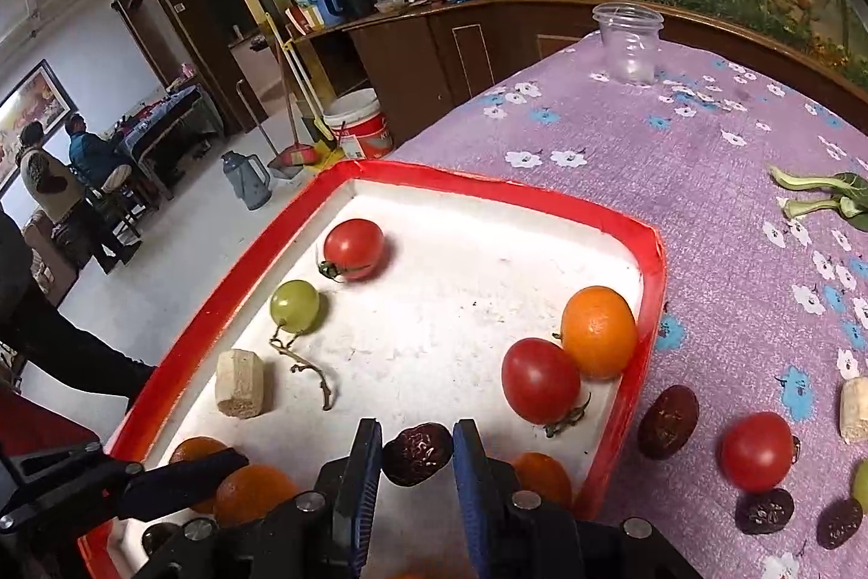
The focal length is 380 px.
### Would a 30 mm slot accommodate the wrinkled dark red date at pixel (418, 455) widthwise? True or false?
true

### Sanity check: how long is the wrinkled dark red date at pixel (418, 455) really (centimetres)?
Maybe 2.7 cm.

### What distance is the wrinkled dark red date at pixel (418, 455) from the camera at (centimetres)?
That's 12.1 cm.

